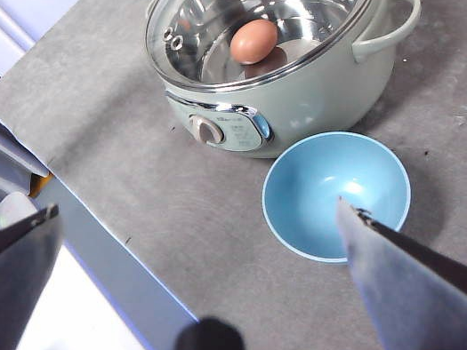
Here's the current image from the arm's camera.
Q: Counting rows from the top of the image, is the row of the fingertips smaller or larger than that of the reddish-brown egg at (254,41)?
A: The row number is larger for the fingertips.
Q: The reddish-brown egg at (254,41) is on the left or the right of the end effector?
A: Right, no doubt.
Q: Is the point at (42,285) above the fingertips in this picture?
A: No.
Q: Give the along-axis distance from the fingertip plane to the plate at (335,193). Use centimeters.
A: 22.3 cm forward.
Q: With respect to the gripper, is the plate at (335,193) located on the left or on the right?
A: Pretty sure it's right.
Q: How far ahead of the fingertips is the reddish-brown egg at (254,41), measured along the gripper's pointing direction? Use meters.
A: 0.335 m or so.
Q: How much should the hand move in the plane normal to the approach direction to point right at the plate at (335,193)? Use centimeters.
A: Go 12.7 cm right and 11.6 cm down.
